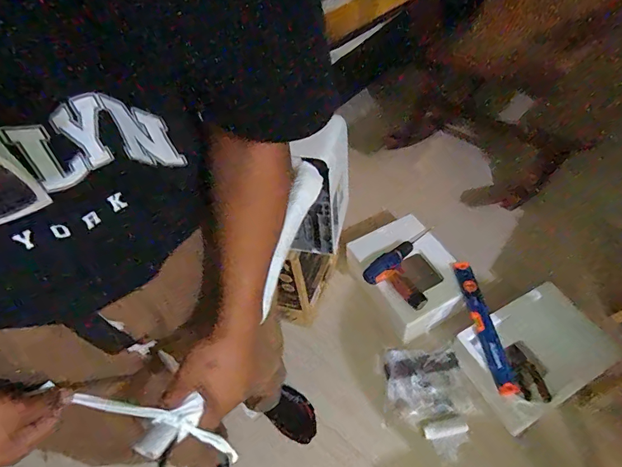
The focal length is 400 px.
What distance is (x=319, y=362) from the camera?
1.240 metres

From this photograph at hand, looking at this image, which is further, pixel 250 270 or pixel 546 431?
pixel 546 431

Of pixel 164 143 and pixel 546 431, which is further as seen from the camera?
pixel 546 431

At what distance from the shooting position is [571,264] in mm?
1150

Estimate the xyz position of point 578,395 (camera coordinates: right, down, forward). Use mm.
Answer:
(733, 443, 1040)

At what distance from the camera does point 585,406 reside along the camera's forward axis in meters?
1.013

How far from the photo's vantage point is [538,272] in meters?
1.267

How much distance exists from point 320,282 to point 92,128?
1.031 metres

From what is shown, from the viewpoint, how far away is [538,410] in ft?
3.224

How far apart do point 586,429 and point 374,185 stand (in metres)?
1.185

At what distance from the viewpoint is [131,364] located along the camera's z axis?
0.563 meters

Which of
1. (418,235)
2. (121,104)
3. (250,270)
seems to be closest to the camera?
(121,104)

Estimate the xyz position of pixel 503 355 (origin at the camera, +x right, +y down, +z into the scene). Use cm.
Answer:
(52.4, 33.2, 105.4)

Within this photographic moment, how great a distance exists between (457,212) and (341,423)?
36.82 inches

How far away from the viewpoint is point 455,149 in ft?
5.415

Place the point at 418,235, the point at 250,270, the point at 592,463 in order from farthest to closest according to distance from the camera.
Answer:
the point at 418,235, the point at 592,463, the point at 250,270

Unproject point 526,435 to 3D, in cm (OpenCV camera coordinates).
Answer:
(58.5, 54.9, 104.4)

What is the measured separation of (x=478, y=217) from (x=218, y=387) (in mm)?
1321

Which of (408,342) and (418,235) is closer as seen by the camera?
(408,342)

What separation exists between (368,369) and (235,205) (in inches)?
36.31

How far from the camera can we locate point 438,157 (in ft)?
5.578

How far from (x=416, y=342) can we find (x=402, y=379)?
0.116 metres

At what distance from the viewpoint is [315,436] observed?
3.689 feet
